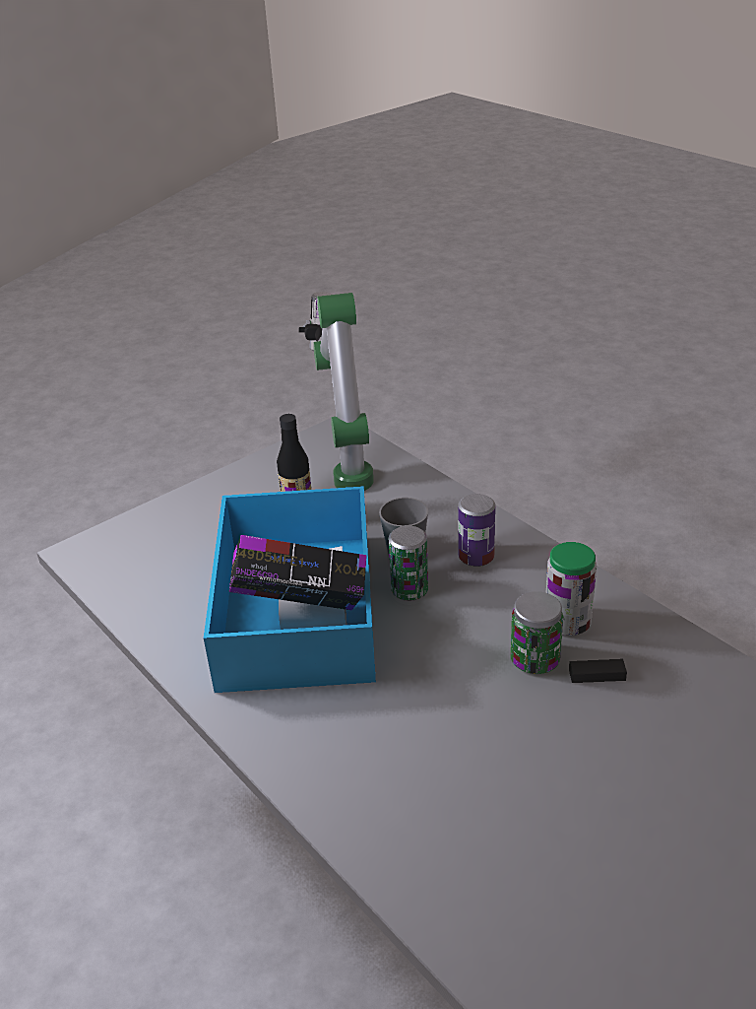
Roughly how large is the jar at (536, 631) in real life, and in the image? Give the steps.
True span ≈ 13.1 cm
Edge pixels: (535, 673), (538, 591)
Span in pixels = √((538 − 535)² + (673 − 591)²) = 82 px
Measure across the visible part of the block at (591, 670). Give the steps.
True span ≈ 8.8 cm
Edge pixels: (569, 672), (625, 669)
Span in pixels = √((625 − 569)² + (672 − 669)²) = 56 px
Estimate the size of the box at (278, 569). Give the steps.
True span ≈ 21.0 cm
Edge pixels: (232, 563), (364, 582)
Span in pixels = √((364 − 232)² + (582 − 563)²) = 133 px
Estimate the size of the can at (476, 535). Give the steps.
True span ≈ 13.2 cm
Edge pixels: (476, 494), (476, 566)
Span in pixels = 566 − 494 = 72 px
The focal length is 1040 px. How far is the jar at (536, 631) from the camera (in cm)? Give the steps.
Depth = focal length × true span / span in pixels = 1040 × 13.1 / 82 = 166.1 cm
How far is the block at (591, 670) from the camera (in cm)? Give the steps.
Depth = focal length × true span / span in pixels = 1040 × 8.8 / 56 = 163.4 cm
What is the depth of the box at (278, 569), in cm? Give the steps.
Depth = focal length × true span / span in pixels = 1040 × 21.0 / 133 = 164.2 cm
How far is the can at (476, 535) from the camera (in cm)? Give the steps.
Depth = focal length × true span / span in pixels = 1040 × 13.2 / 72 = 190.7 cm
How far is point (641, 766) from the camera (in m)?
1.51
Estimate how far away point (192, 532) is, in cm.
201.7
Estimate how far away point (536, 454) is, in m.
3.56
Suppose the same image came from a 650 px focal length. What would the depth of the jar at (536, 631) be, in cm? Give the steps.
Depth = focal length × true span / span in pixels = 650 × 13.1 / 82 = 103.8 cm
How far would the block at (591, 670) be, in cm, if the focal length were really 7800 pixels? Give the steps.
Depth = focal length × true span / span in pixels = 7800 × 8.8 / 56 = 1225.7 cm
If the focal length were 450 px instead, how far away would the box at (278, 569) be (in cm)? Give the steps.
Depth = focal length × true span / span in pixels = 450 × 21.0 / 133 = 71.1 cm
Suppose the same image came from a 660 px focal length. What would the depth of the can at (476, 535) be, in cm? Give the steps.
Depth = focal length × true span / span in pixels = 660 × 13.2 / 72 = 121.0 cm
